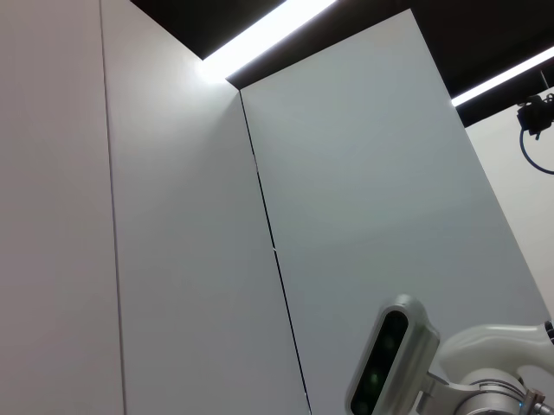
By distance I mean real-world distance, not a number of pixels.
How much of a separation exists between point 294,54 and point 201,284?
2.02 m

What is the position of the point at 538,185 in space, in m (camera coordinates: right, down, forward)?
(1.013, -0.093, 2.017)

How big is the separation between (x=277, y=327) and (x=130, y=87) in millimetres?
479

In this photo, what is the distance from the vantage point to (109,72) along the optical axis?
31.27 inches

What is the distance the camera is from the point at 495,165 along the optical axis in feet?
7.03

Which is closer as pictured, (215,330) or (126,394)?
(126,394)

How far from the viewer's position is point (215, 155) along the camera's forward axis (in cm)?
101.3

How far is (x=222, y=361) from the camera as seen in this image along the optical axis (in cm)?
74.5

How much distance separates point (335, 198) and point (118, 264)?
0.53 metres

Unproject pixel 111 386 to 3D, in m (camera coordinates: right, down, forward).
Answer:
(-0.164, 0.182, 0.547)

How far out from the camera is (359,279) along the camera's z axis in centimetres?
96.3

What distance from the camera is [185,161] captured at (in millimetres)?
892

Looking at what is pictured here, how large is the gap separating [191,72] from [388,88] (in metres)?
0.40

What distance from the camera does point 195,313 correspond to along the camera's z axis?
28.84 inches

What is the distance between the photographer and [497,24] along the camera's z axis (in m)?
2.64

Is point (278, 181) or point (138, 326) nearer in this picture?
point (138, 326)

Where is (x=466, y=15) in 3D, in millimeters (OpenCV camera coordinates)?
(941, -939, 2573)

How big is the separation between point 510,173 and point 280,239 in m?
1.39

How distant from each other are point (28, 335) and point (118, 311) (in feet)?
0.41

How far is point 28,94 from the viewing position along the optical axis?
2.017 ft

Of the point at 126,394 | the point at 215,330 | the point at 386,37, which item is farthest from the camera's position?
the point at 386,37

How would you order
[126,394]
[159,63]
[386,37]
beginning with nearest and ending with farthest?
[126,394]
[159,63]
[386,37]

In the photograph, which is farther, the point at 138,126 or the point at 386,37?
the point at 386,37
